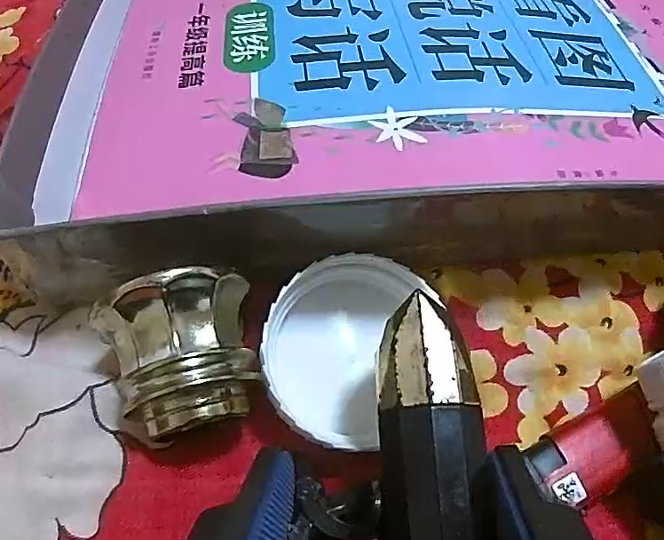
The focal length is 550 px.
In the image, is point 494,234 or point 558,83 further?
point 558,83

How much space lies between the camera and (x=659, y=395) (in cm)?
11.7

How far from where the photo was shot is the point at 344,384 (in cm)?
13.4

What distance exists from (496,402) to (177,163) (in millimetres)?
120

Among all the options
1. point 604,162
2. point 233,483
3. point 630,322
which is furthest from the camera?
point 604,162

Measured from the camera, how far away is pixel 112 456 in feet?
0.409

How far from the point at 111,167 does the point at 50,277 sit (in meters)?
0.047

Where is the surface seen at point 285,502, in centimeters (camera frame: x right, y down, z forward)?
(-1.0, 4.8, 10.5)

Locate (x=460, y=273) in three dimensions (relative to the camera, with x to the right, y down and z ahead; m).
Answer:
(0.037, 0.001, 0.156)

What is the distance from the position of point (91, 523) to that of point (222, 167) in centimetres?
10.9

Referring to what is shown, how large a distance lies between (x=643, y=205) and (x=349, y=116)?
97 mm

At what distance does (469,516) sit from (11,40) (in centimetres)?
27.5

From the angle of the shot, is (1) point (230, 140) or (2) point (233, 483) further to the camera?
(1) point (230, 140)

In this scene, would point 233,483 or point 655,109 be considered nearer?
point 233,483

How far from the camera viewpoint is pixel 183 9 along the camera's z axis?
0.216 metres

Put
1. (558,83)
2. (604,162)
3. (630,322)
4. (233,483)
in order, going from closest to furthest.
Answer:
1. (233,483)
2. (630,322)
3. (604,162)
4. (558,83)

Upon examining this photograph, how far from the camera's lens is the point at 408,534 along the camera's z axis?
0.332ft

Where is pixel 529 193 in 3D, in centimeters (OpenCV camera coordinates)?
(4.7, -1.9, 12.5)

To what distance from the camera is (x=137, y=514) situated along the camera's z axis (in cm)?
11.8

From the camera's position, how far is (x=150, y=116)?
179mm

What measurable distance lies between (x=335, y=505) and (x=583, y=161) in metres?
0.136

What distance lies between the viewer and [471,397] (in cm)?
11.3

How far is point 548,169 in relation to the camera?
0.167m
